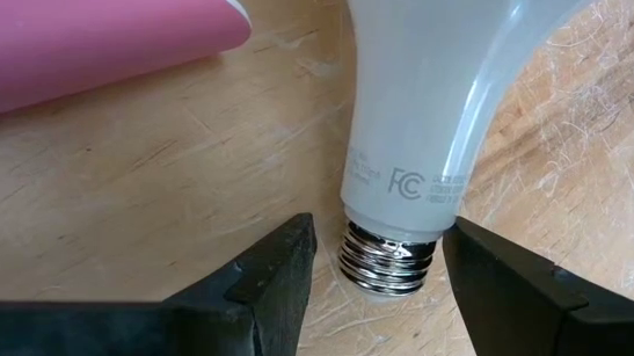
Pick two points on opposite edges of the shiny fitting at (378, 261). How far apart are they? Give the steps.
Real size: about 2.4 cm
Edge pixels: (339, 252), (425, 272)
Size in pixels = sqrt((425 - 339)^2 + (272 - 252)^2) = 88 px
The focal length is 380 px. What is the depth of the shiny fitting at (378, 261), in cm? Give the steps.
Depth = focal length * real size / size in pixels = 380 * 2.4 / 88 = 10.4 cm
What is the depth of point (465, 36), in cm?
8.1
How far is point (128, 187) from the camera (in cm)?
8.7
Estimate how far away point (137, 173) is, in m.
0.087
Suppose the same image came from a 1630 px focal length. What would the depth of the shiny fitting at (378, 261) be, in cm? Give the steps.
Depth = focal length * real size / size in pixels = 1630 * 2.4 / 88 = 44.5 cm
